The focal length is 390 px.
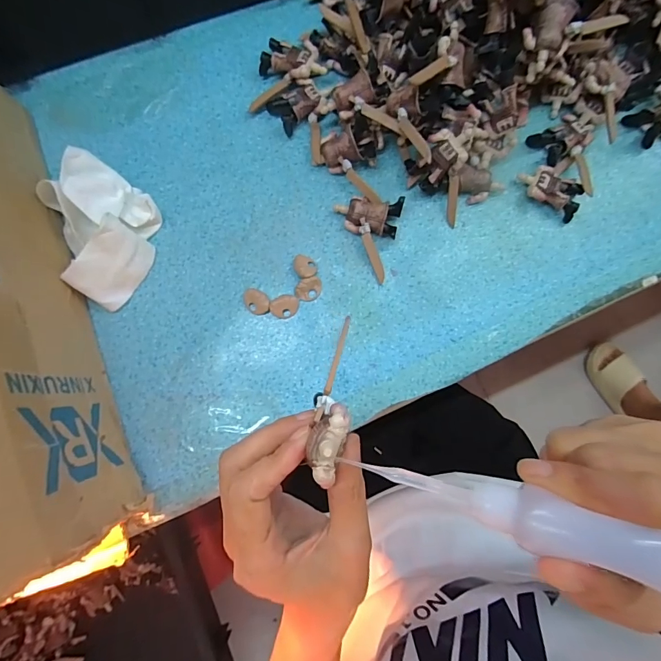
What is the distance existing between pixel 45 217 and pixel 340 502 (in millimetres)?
323

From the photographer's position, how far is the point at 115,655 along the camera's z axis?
0.599 meters

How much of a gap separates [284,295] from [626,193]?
33.4cm

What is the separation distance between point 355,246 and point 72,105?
297mm

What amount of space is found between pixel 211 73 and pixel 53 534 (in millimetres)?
382

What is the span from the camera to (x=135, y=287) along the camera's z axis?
1.144ft

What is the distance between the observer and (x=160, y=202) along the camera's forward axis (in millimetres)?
359

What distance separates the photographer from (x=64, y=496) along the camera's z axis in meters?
0.232

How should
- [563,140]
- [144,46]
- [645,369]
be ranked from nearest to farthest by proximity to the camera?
[563,140]
[144,46]
[645,369]

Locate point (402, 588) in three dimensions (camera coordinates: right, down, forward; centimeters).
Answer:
(6.2, 22.0, 34.2)

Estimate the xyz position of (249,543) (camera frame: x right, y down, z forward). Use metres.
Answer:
(-0.035, 0.092, 0.175)

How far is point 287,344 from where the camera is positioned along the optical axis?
341mm

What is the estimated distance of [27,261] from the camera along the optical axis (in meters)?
0.282

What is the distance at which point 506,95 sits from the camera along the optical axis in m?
0.308

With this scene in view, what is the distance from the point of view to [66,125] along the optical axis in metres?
0.369

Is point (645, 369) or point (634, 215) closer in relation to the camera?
point (634, 215)

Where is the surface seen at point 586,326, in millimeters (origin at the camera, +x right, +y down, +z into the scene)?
(775, -13, 1157)

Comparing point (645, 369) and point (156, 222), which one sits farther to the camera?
point (645, 369)

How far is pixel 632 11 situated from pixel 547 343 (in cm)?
83.1

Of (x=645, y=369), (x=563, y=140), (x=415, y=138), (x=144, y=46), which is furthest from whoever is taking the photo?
(x=645, y=369)

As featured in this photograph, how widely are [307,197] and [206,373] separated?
17.9 centimetres

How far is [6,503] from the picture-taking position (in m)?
0.193

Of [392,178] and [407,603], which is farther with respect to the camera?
[392,178]
